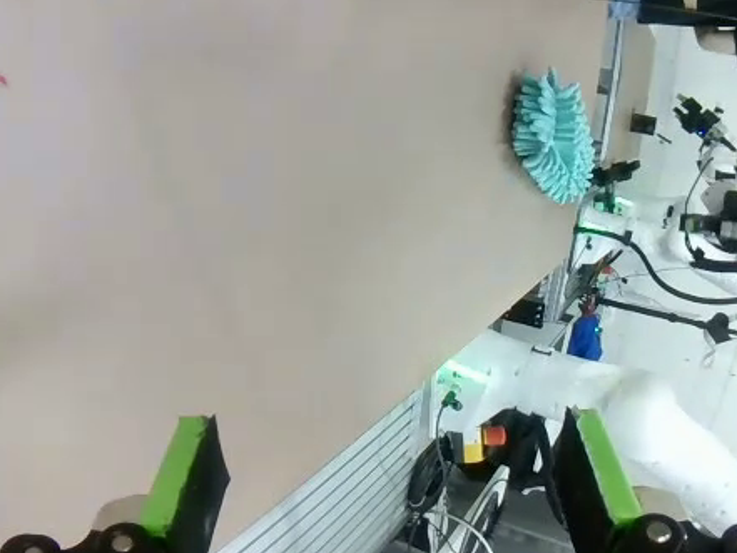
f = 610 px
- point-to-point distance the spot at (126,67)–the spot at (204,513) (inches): 6.6
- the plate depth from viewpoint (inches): Plate not found.
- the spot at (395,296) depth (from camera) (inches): 17.7
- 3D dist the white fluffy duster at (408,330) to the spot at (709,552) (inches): Not visible.
